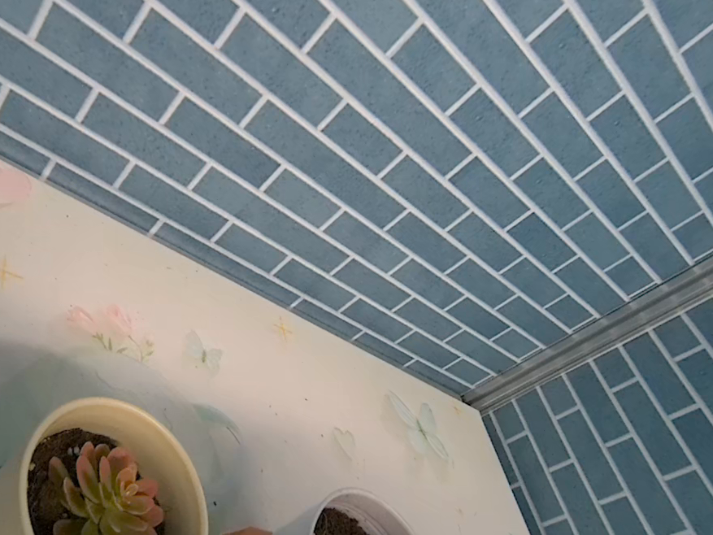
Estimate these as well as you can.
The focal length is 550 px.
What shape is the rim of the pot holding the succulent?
Round

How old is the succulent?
Can't tell from the photo

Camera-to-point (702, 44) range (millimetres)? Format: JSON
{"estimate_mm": 590}

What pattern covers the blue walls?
A brick pattern with white lines

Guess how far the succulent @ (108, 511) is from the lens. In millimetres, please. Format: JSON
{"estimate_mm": 237}

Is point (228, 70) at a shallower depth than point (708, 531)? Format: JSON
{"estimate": true}

